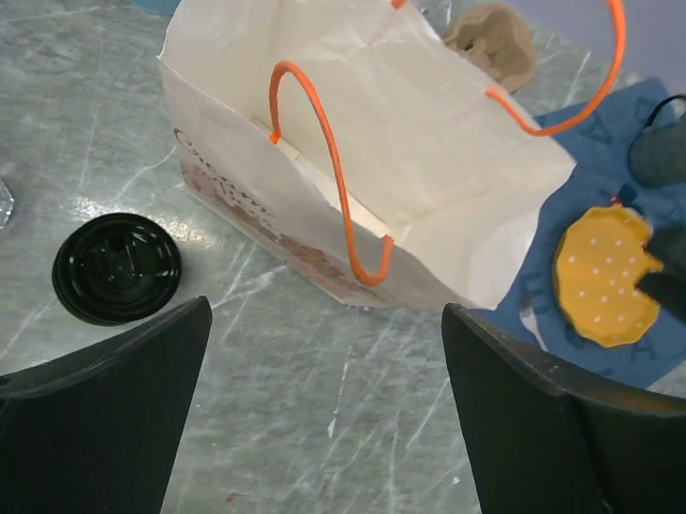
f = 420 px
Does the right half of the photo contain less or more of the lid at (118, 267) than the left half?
less
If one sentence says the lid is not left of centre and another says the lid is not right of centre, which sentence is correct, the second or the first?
the second
